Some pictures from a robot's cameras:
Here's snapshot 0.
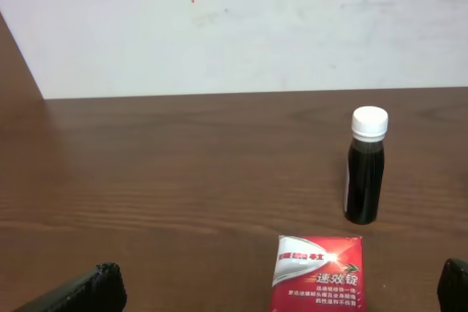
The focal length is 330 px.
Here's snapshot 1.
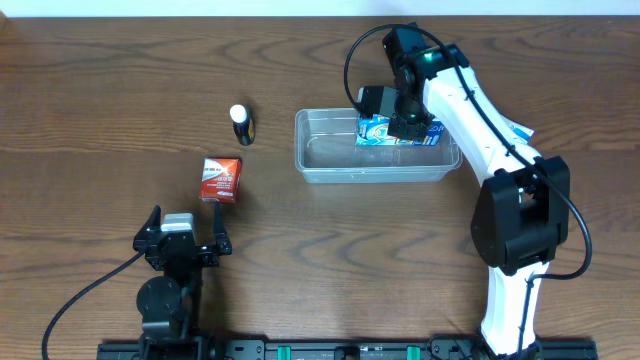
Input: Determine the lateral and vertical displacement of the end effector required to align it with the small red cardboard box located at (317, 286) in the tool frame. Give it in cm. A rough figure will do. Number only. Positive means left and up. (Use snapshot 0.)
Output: (-3, -9)
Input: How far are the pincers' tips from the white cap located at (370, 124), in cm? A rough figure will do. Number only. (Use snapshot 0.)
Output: 21
